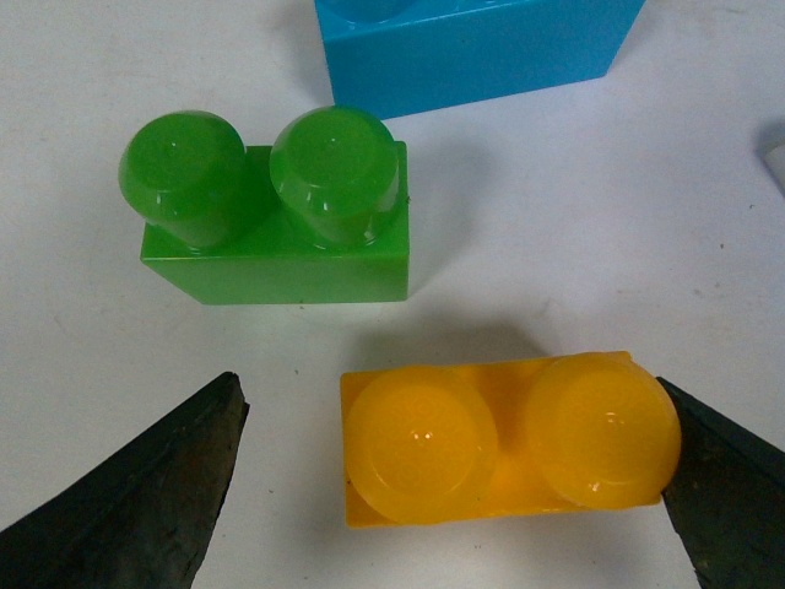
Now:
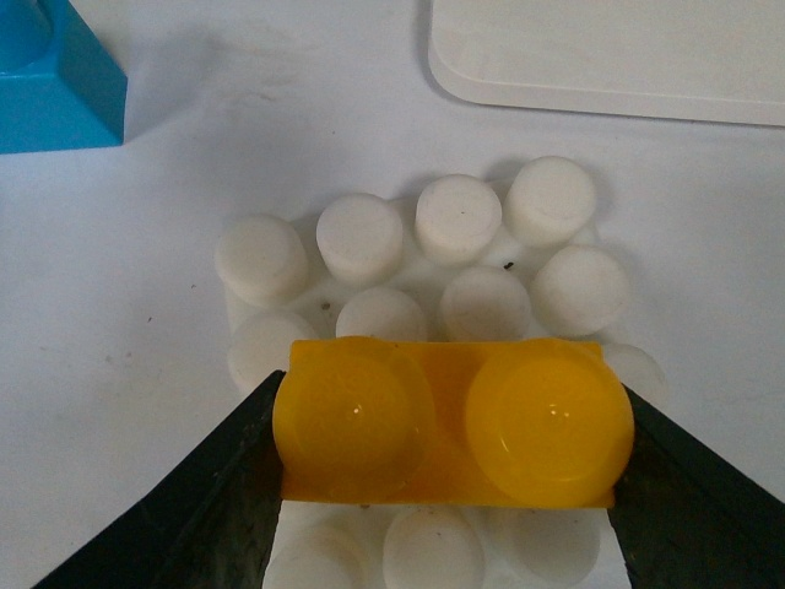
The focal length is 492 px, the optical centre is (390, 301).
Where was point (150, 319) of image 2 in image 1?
[722, 247]
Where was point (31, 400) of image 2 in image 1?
[636, 344]
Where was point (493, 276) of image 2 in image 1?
out of view
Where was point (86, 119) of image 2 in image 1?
[617, 41]
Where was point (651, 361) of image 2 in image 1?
out of view
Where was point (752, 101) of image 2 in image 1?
out of view
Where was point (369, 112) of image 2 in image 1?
out of view
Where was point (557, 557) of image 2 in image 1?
out of view
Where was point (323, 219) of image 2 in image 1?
out of view
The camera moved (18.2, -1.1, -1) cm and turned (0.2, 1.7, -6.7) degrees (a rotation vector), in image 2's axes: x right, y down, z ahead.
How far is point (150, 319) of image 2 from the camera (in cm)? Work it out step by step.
Same point in image 1: (722, 247)
Lens distortion: small
Corrected for the turn = (722, 247) rotated by (-0.2, -1.7, 6.7) degrees = (705, 287)
Disparity in x = 705 − 150 = 555 px
Pixels from centre = 705 − 390 = 315 px
Depth = (focal length × move right − pixels from centre × move ahead) ÷ disparity = (492 × 18.2 − 315 × (-1)) ÷ 555 = (8954.4 − (-315)) ÷ 555 = 9269.4 ÷ 555 = 16.7 cm
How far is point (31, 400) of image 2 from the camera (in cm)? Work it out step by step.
Same point in image 1: (636, 344)
Lens distortion: small
Corrected for the turn = (636, 344) rotated by (-0.2, -1.7, 6.7) degrees = (611, 372)
Disparity in x = 611 − 31 = 580 px
Pixels from centre = 611 − 390 = 221 px
Depth = (focal length × move right − pixels from centre × move ahead) ÷ disparity = (492 × 18.2 − 221 × (-1)) ÷ 580 = (8954.4 − (-221)) ÷ 580 = 9175.4 ÷ 580 = 15.8 cm
